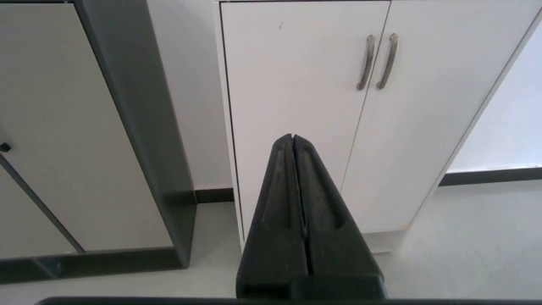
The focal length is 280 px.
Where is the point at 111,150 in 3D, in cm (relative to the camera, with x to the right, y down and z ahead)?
(-28.0, -1.1, 48.5)

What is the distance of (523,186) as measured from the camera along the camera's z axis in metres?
1.029

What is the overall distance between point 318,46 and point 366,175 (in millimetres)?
318

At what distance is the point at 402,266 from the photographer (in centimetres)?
82.4

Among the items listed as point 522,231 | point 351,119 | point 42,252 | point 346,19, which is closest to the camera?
point 346,19

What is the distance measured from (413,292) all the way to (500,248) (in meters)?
0.362

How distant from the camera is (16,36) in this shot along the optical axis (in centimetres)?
35.0

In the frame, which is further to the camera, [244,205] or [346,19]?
[244,205]

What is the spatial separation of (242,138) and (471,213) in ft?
2.966

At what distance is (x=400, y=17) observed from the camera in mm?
388

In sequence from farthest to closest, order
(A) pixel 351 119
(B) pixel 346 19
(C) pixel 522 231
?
1. (C) pixel 522 231
2. (A) pixel 351 119
3. (B) pixel 346 19

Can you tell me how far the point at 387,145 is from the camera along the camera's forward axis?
550 millimetres

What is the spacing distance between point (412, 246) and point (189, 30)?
881 mm

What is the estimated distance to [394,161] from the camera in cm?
58.4

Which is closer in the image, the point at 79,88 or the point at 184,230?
the point at 79,88

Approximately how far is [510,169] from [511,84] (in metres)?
0.425

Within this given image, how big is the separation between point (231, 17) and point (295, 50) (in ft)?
0.332

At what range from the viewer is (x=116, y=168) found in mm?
514

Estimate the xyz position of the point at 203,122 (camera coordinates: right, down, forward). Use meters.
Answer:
(-0.184, -0.094, 0.764)

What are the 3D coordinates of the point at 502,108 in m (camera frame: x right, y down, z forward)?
(0.712, -0.149, 0.841)

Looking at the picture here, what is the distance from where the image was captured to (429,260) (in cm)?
83.9

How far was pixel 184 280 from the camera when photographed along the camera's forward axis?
76.7 cm

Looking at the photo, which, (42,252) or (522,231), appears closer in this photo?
(42,252)
